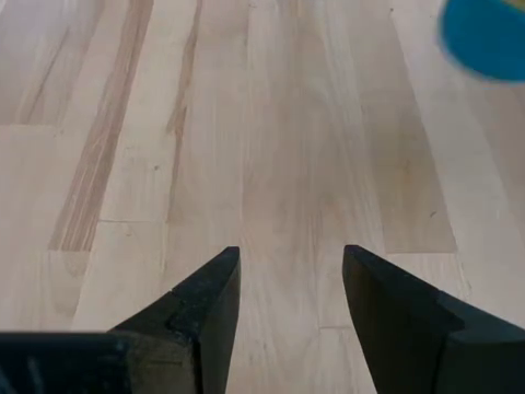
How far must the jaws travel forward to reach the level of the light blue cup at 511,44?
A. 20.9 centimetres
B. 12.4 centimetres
B.
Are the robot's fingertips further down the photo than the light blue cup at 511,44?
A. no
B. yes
B.
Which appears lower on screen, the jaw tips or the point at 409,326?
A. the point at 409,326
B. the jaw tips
A.
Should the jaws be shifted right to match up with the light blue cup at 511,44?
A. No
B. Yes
B.
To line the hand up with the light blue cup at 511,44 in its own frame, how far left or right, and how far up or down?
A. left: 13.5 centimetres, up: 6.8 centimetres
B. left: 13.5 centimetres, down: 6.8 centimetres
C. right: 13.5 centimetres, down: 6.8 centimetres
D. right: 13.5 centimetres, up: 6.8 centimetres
D.
